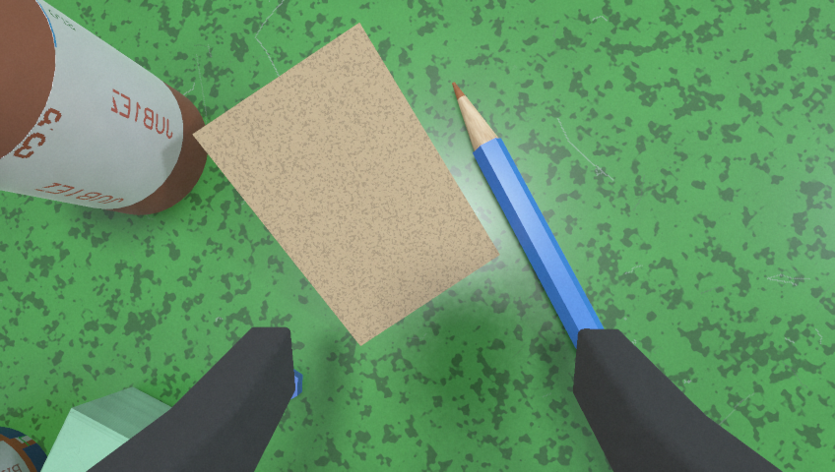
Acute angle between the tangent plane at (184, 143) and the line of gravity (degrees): 1 degree
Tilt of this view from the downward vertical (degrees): 7 degrees
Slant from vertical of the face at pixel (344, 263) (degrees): 65 degrees
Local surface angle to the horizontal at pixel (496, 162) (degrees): 1 degree
